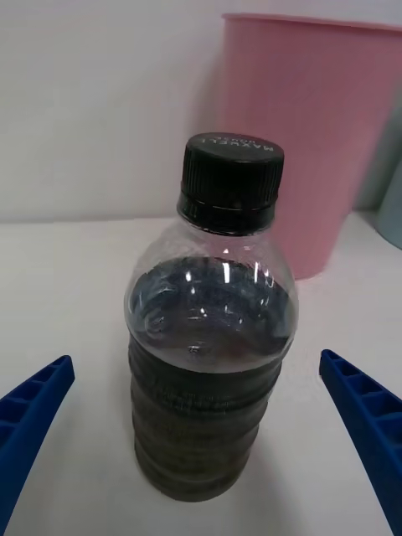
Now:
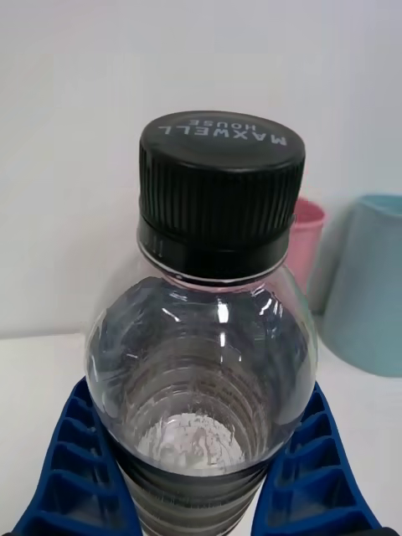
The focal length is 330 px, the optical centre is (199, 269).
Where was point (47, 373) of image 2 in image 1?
[76, 254]
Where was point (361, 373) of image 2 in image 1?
out of view
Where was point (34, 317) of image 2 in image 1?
[58, 199]
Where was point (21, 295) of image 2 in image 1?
[41, 170]
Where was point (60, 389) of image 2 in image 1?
[91, 267]
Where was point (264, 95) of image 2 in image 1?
out of view
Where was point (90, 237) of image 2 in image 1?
[116, 95]
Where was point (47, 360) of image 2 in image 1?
[75, 243]
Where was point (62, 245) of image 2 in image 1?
[83, 106]
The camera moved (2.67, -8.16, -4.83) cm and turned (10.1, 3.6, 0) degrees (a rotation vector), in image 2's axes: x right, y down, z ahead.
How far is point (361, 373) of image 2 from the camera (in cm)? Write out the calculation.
Match in image 1: out of view, so can't triangulate
Estimated depth ≈ 46.2 cm
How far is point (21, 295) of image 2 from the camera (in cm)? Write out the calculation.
Match in image 1: (41, 170)
Lens distortion: small
Without the rotation = (41, 170) rotated by (-10.1, -3.6, 0) degrees = (21, 229)
Shift in y = 229 - 295 = -66 px
Pixels from centre = 229 - 269 = -40 px
Depth = (focal length × move down - pixels from centre × move ahead) / shift = (330 × (-8.16) - (-40) × (-4.83)) / (-66) = (-2692.8 - 193.2) / (-66) = -2886 / (-66) = 43.7 cm
